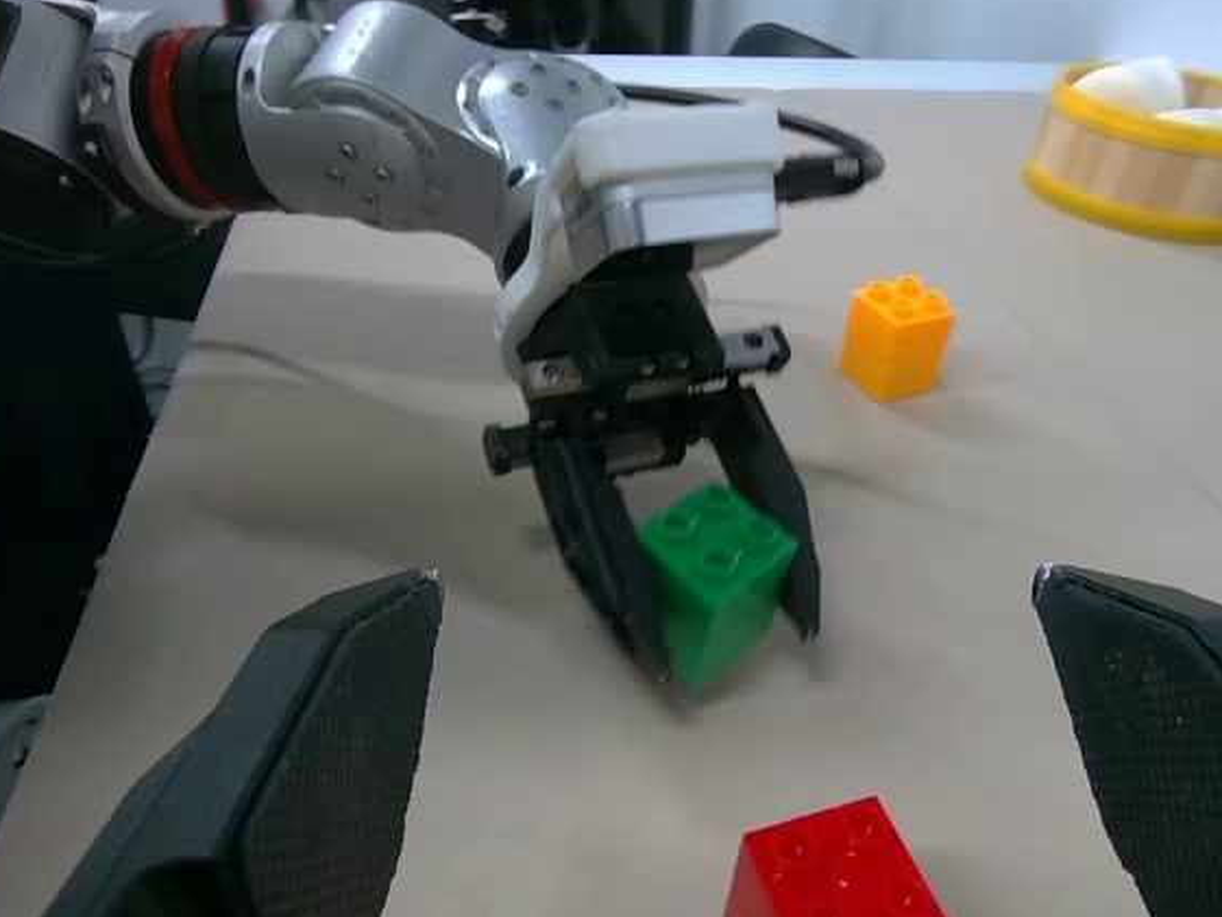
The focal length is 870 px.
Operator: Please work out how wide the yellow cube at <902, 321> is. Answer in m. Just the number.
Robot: 0.041
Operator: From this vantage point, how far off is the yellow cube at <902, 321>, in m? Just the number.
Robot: 0.349
